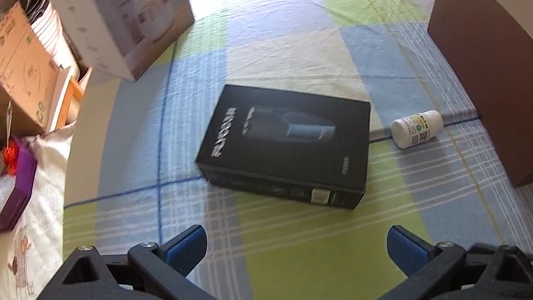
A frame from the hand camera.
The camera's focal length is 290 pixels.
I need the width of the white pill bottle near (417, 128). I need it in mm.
I'd estimate 27 mm.
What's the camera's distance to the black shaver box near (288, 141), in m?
I'd estimate 0.209 m.
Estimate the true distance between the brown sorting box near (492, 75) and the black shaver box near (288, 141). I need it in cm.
~21.7 cm
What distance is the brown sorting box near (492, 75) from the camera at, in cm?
About 23.4 cm from the camera.
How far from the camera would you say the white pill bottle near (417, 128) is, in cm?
I'd estimate 24.0 cm.
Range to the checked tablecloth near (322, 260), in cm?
Looks like 20.8 cm.
